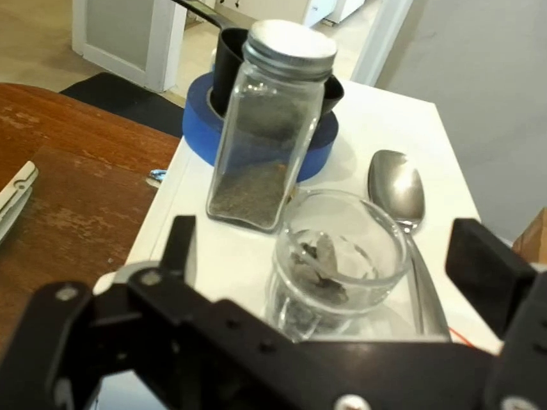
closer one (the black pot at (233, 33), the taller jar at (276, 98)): taller jar
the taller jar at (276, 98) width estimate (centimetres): 4.2
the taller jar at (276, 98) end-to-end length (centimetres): 10.8
